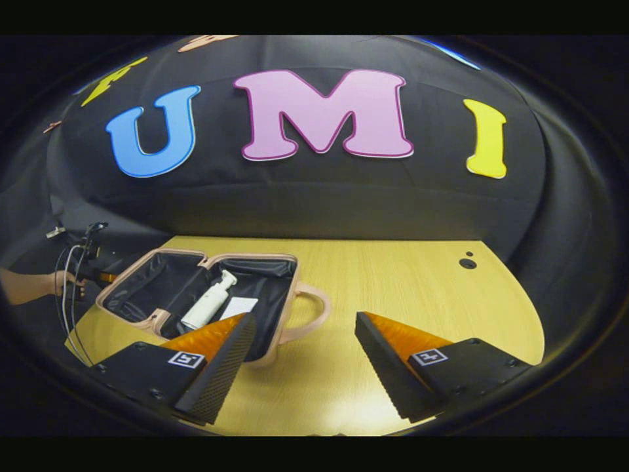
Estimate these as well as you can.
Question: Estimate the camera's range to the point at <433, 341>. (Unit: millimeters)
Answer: I'd estimate 88 mm.

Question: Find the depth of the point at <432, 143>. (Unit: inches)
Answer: 14.9 in.

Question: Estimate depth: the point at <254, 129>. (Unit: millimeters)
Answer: Depth: 389 mm.

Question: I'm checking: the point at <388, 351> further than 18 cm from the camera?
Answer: No

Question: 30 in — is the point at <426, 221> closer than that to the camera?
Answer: Yes

